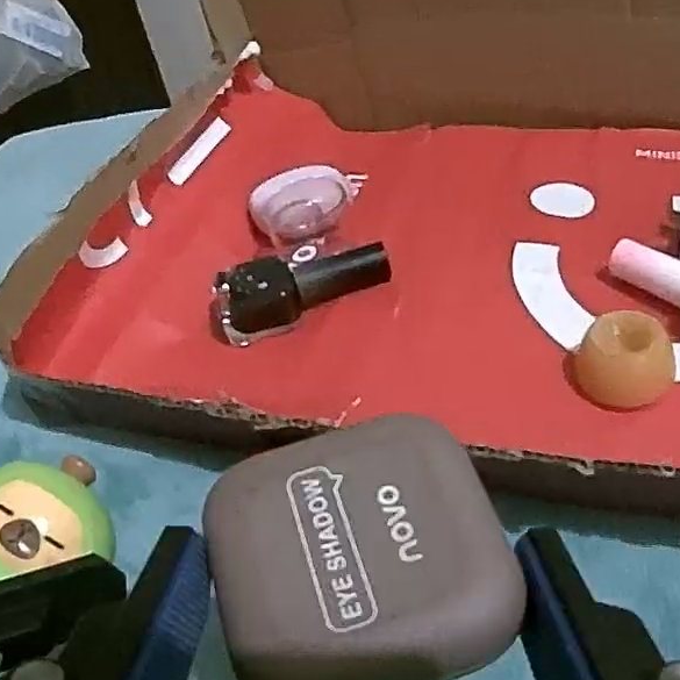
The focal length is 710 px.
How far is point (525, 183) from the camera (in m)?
0.36
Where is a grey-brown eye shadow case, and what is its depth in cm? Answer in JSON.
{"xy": [367, 579], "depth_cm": 10.7}
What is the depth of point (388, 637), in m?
0.10
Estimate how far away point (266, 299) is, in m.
0.30
